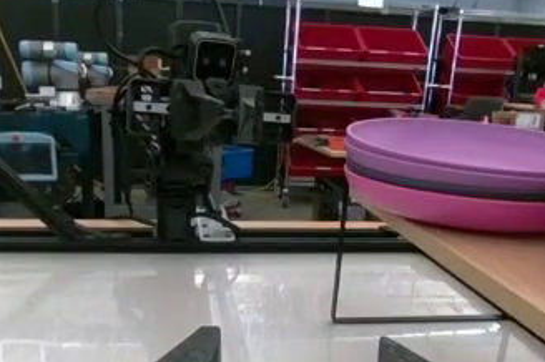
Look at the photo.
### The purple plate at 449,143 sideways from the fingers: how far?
Roughly 163 mm right for the purple plate at 449,143.

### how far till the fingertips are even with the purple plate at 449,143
356 mm or so.

